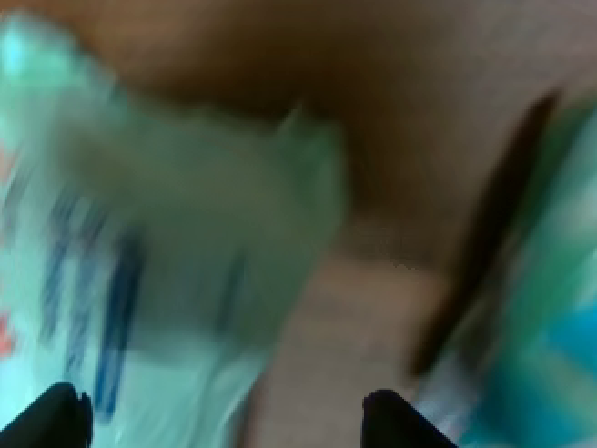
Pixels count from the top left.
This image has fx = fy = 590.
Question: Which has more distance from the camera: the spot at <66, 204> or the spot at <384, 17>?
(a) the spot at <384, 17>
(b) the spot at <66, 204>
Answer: a

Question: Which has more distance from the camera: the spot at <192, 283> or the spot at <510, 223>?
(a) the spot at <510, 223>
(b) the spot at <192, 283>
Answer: a

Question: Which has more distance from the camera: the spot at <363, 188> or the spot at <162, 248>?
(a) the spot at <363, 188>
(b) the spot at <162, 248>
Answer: a

